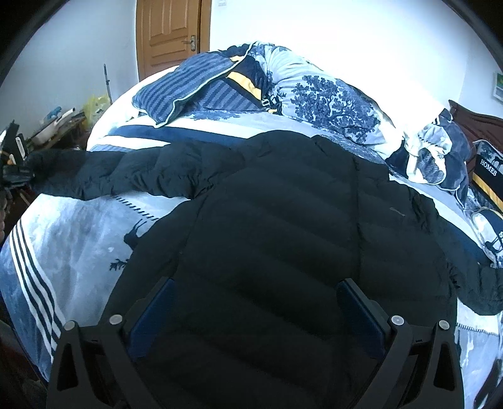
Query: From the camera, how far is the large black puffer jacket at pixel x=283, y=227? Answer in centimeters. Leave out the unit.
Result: 25.3
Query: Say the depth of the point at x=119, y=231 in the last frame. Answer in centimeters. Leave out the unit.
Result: 26.9
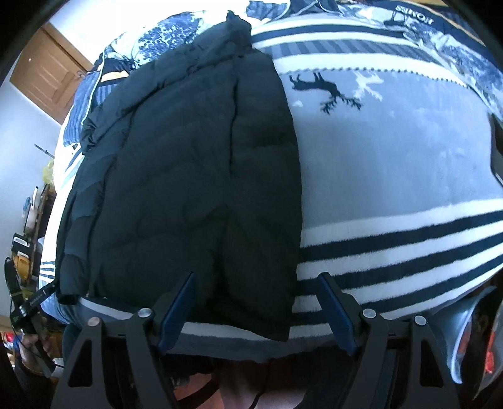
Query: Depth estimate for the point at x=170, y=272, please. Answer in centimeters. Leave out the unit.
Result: 14.7
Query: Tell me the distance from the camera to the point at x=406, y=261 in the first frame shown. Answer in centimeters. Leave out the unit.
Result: 22.7
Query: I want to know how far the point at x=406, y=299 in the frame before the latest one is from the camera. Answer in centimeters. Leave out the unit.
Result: 18.5
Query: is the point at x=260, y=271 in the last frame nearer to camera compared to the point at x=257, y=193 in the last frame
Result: yes
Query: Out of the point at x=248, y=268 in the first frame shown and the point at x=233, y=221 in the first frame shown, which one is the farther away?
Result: point at x=233, y=221 in the first frame shown
